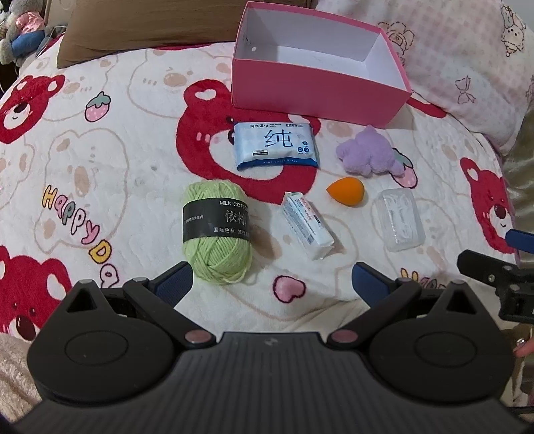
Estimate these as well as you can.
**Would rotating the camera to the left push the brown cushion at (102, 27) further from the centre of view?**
no

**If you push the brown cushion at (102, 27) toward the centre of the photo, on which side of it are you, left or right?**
left

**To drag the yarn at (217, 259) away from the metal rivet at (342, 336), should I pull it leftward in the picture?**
yes

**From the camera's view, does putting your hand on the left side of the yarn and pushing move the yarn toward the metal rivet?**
yes

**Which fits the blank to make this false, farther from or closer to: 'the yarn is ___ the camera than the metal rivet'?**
closer to

